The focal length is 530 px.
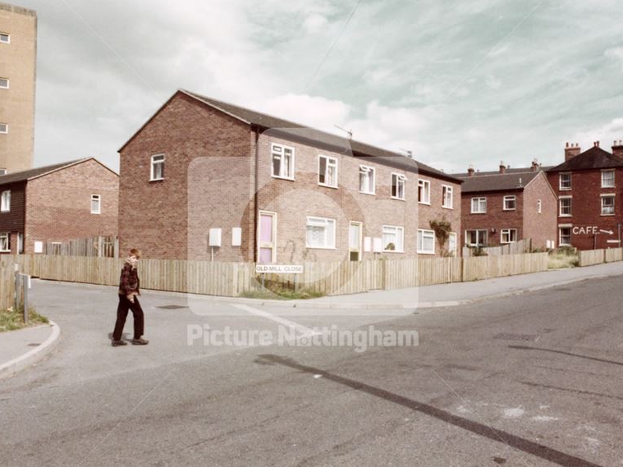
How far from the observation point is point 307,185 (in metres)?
26.1

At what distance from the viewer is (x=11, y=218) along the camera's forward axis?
1433 inches

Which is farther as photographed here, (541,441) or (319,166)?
(319,166)

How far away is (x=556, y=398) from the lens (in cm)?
637

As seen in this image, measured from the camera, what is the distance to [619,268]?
3437 centimetres

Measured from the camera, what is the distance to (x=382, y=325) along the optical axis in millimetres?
12933

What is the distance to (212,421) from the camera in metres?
5.55

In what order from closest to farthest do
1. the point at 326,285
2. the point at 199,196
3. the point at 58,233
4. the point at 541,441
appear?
the point at 541,441 < the point at 326,285 < the point at 199,196 < the point at 58,233

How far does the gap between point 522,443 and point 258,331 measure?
789 centimetres

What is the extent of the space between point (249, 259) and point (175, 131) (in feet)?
27.2

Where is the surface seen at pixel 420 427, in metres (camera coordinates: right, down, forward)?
(1.09, 1.93, 5.29)

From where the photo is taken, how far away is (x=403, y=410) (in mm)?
5845

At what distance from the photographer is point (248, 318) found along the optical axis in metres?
14.4

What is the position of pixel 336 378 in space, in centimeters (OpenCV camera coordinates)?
(34, 204, 744)

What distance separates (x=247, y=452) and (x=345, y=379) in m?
2.94

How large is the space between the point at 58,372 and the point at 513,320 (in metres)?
10.3

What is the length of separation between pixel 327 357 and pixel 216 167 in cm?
1683

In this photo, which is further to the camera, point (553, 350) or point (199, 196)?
point (199, 196)

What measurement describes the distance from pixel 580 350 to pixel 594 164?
178 ft

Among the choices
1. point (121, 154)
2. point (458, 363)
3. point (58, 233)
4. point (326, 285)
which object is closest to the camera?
point (458, 363)

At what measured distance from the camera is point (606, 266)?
37476 millimetres

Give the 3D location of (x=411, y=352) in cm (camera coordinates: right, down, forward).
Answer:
(177, 210, 940)
